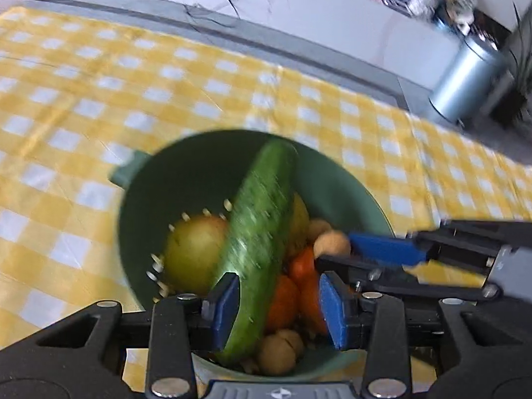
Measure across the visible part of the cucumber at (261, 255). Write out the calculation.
Real size ≈ 3.8 cm
Edges: (223, 245), (283, 261)
Apparent size = √((283 − 223)² + (261 − 245)²) = 62 px
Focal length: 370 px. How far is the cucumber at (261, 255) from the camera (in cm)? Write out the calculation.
Depth = focal length × real size ÷ apparent size = 370 × 3.8 ÷ 62 = 22.7 cm
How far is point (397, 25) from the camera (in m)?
1.536
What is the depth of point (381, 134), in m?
0.513
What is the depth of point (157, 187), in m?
0.251
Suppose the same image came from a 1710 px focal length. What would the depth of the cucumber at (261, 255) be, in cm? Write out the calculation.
Depth = focal length × real size ÷ apparent size = 1710 × 3.8 ÷ 62 = 104.8 cm
